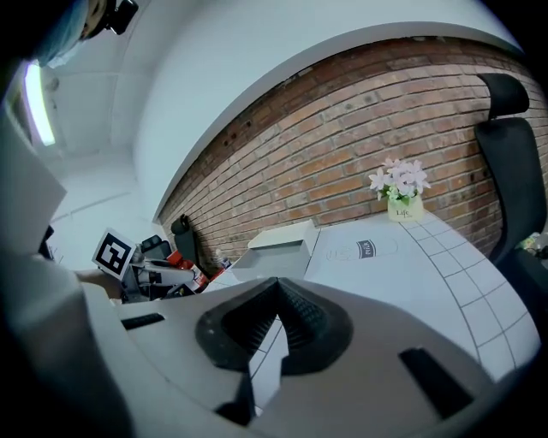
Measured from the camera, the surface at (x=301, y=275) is 12.3 in away.
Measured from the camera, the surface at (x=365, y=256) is 11.3 in away.
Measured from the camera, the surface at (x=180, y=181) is 43.3 in away.
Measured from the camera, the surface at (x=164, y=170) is 36.4 in away.
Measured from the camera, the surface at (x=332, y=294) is 2.9 in away.
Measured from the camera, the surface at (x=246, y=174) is 27.5 in away.
